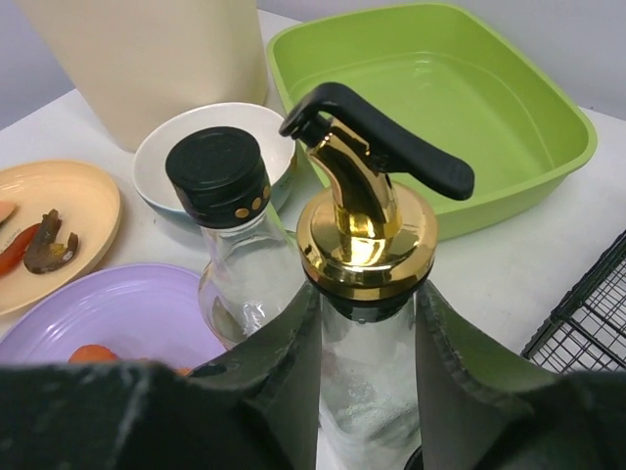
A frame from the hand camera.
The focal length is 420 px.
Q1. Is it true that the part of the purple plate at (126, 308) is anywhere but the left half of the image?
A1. No

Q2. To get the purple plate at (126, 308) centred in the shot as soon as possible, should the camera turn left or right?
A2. Left

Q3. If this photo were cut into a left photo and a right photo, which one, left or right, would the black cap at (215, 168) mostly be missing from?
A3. Right

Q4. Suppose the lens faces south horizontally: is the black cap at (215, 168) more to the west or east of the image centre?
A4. East

